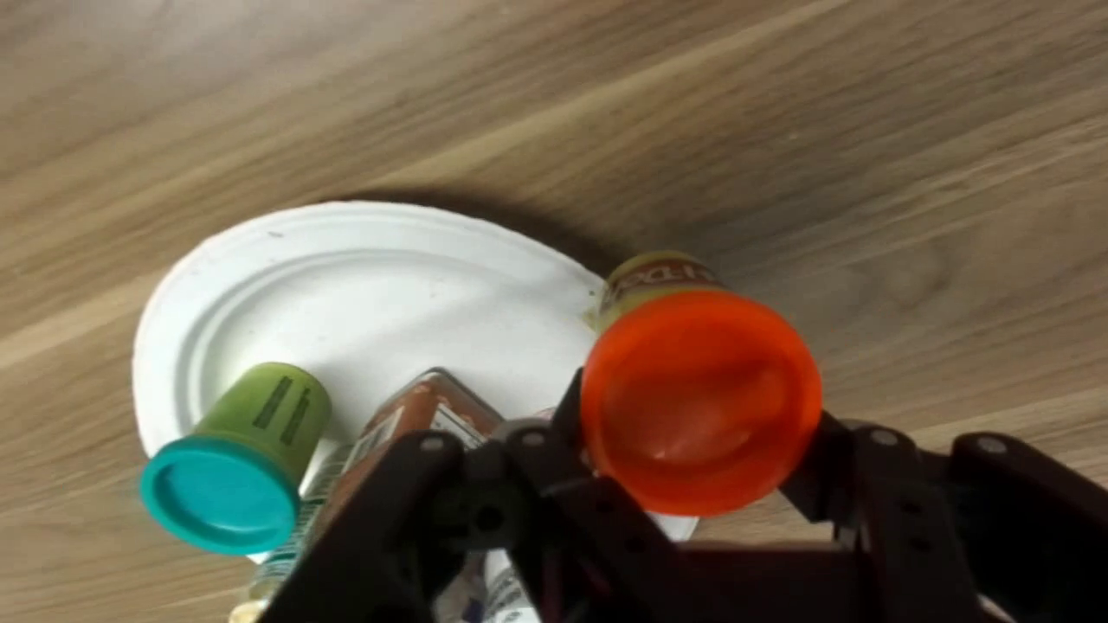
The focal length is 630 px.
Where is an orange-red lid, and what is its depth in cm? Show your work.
Position in the image: (702, 397)
Edges: (597, 336), (795, 466)
Size in pixels = sqrt((795 - 597)**2 + (466 - 336)**2) = 237 px
True size ~ 5.3 cm
Depth = focal length * true size / size in pixels = 630 * 5.3 / 237 = 14.1 cm
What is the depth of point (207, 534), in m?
0.22
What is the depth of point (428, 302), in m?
0.23
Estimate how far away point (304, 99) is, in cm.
19.4
